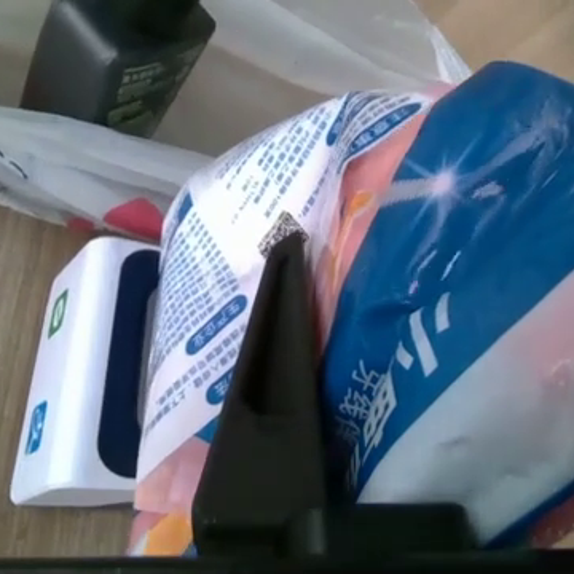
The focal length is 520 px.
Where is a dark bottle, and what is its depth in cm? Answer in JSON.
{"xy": [120, 64], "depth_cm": 19.3}
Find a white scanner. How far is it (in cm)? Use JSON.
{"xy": [78, 397], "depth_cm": 16.6}
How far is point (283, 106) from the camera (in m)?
0.334
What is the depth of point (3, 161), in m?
0.212
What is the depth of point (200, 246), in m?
0.155
